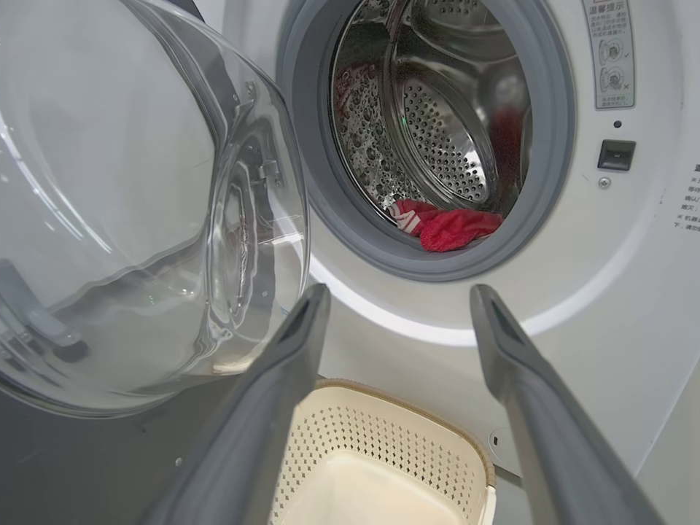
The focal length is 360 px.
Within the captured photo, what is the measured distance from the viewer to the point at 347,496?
507 mm

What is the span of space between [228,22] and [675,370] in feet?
1.728

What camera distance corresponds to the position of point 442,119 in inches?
26.41

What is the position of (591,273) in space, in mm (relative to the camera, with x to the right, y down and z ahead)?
(203, 9, 283)

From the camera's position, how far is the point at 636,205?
0.784ft

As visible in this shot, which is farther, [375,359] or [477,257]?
[375,359]

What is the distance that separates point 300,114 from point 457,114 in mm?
361

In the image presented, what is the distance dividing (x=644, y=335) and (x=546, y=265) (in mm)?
93

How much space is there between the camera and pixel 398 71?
0.665 m

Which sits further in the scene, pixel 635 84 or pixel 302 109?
pixel 302 109

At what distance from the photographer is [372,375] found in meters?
0.548

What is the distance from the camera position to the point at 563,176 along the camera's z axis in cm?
26.3

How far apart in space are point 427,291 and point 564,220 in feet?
0.583

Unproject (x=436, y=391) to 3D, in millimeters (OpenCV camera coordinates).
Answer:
(115, 173, 471)

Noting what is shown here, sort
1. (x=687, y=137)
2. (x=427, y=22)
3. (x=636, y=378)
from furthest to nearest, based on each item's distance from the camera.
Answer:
(x=427, y=22) → (x=636, y=378) → (x=687, y=137)

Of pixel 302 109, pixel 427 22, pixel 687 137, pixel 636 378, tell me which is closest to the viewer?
pixel 687 137

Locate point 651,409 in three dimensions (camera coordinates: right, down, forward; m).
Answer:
(0.268, 0.132, 0.291)

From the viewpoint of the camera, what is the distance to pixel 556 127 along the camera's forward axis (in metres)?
0.248

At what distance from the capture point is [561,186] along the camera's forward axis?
268 mm

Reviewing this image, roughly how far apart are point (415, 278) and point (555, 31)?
0.269m

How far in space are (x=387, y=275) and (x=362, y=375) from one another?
203 millimetres

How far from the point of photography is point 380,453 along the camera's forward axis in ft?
1.715

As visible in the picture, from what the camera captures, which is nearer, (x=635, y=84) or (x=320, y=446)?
(x=635, y=84)
